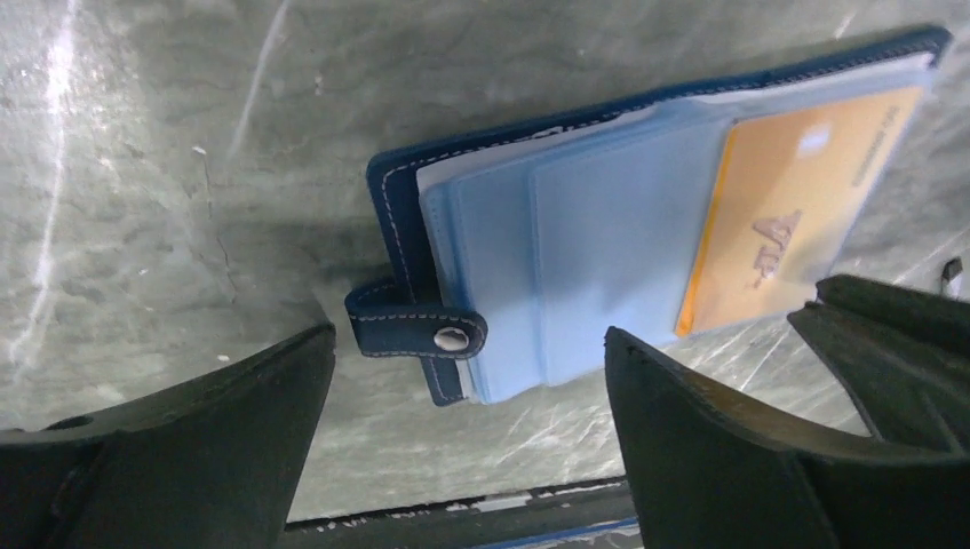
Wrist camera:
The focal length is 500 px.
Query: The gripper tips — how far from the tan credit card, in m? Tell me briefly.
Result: My estimate: 0.108 m.
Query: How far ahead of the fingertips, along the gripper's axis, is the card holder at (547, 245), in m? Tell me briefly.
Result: 0.009 m in the pointing direction.
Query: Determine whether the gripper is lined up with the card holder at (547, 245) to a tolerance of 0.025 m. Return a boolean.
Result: false
